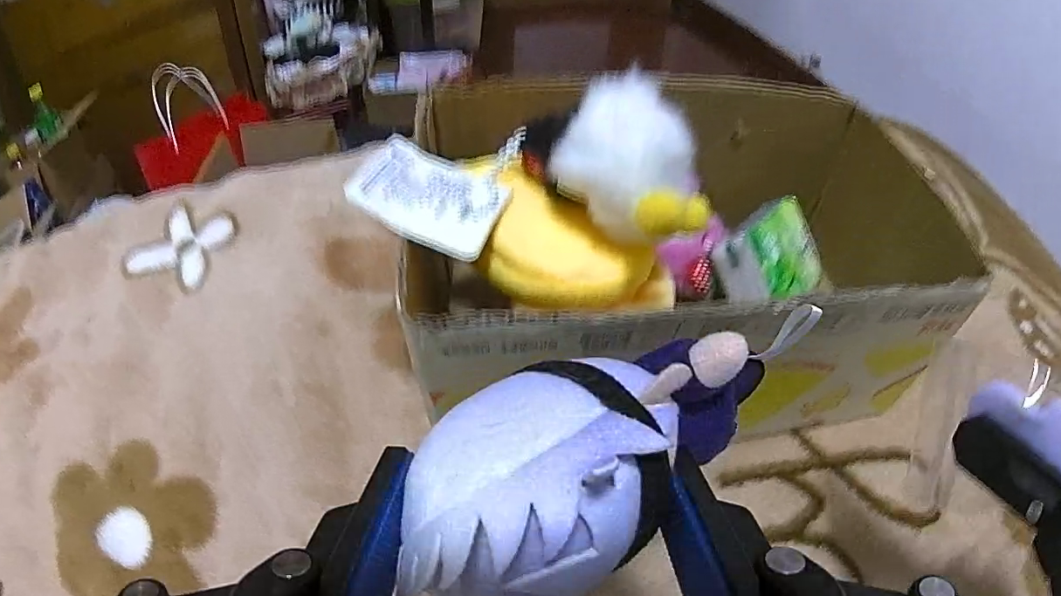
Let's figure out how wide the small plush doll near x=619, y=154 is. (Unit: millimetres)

52 millimetres

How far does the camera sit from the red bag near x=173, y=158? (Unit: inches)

25.6 inches

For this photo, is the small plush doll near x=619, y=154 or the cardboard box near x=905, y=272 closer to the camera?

The small plush doll

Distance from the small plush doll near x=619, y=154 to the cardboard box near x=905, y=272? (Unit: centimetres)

18.4 centimetres

